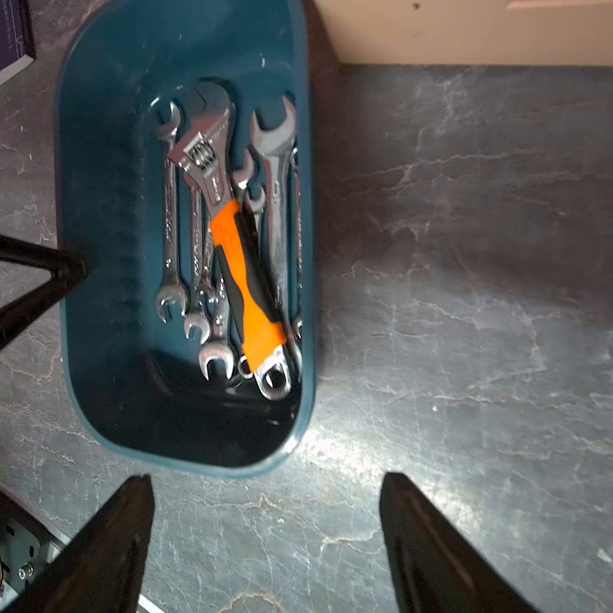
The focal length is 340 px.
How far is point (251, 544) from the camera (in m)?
0.245
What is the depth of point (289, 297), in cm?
22.5
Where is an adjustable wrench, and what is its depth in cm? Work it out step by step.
Position in the image: (197, 154)
Edges: (191, 91), (262, 394)
Span in the image = sqrt((262 - 191)^2 + (394 - 91)^2) = 311 px
Actual span: about 20.2 cm
Depth = focal length * actual span / span in the image = 340 * 20.2 / 311 = 22.1 cm
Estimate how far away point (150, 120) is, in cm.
26.4
